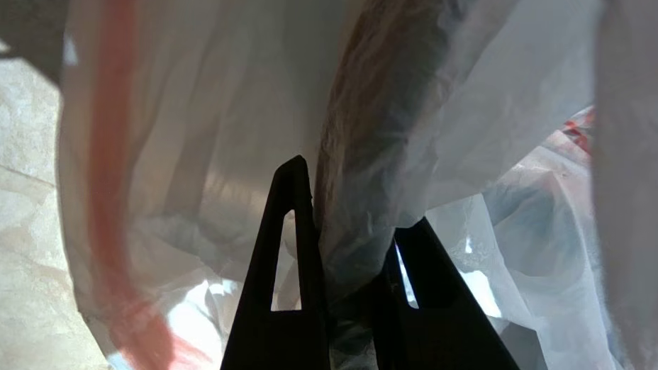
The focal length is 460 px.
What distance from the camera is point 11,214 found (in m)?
0.357

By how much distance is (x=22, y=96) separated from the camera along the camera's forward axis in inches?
12.63

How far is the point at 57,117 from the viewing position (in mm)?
331

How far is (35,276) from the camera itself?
0.384 meters

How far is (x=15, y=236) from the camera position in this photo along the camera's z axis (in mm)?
366

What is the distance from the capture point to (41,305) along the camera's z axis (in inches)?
15.63

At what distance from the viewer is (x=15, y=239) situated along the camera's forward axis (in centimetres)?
36.7

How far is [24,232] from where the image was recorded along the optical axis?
1.199 feet

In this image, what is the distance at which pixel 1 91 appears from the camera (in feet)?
1.038
